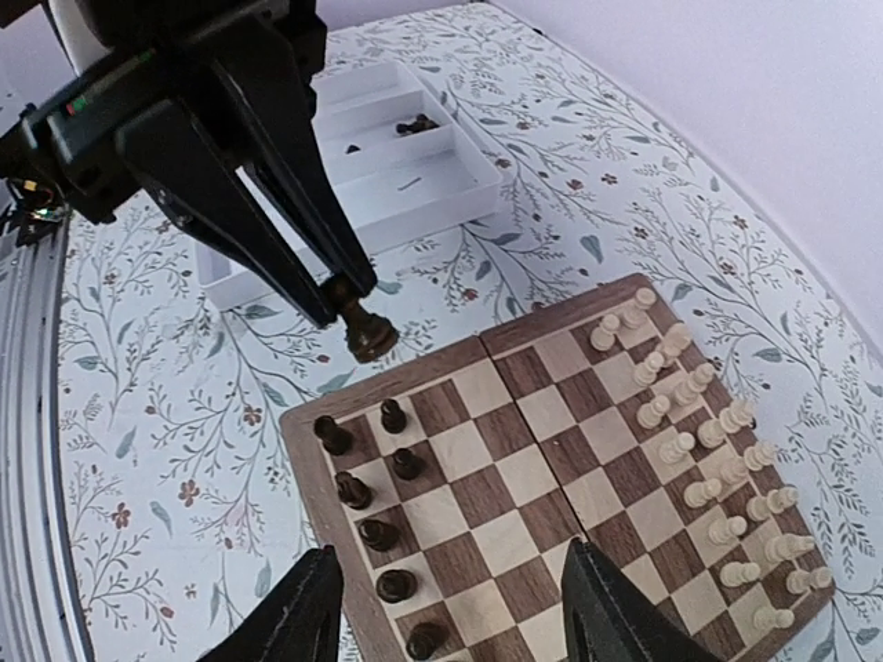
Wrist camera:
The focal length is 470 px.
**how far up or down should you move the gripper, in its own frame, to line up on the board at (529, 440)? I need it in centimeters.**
Down by 9.1 cm.

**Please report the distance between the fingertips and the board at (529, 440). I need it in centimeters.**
Approx. 18.9 cm.

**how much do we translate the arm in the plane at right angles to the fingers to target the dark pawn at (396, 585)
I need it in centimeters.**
Left by 2.6 cm, down by 13.0 cm.

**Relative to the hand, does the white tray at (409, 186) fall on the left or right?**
Left.

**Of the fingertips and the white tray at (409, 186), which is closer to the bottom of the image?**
The fingertips.

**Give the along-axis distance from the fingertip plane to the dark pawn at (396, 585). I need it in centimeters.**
Approx. 8.1 cm.

